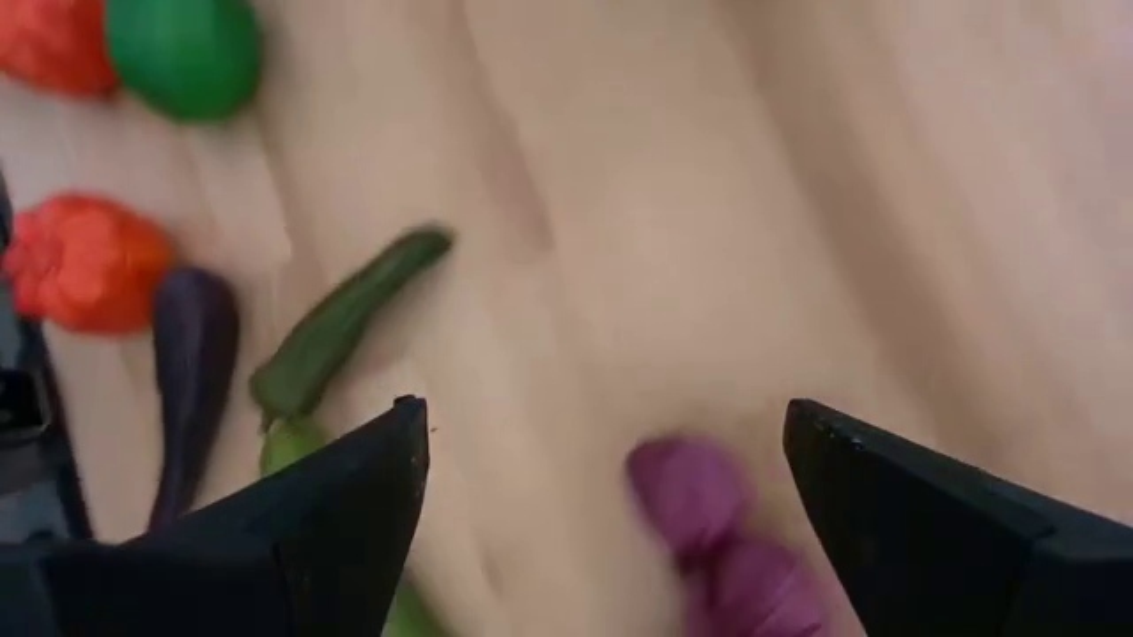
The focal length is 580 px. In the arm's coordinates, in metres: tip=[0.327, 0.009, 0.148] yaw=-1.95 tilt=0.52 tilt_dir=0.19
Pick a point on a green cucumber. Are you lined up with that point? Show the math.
Green cucumber: pixel (289, 381)
Going straight down, the gripper lands at: (688, 389)
Error right in the image: about -0.190 m
Error up in the image: about 0.003 m
Image right, in the arm's axes = (cos(yaw), sin(yaw)) = (cos(-1.95), sin(-1.95)) = (-0.370, -0.929)
Image up, in the arm's axes = (-sin(yaw), cos(yaw)) = (0.929, -0.370)
Move = error right * image right + error up * image up = -0.190 * (-0.370, -0.929) + 0.003 * (0.929, -0.370) = (0.073, 0.175) m
Goal = tip + move = (0.327, 0.009) + (0.073, 0.175) = (0.400, 0.184) m
Length of the move = sqrt(0.073^2 + 0.175^2) = 0.190 m
Lined up (within 0.02 m)? 0.190 >= 0.02, so no
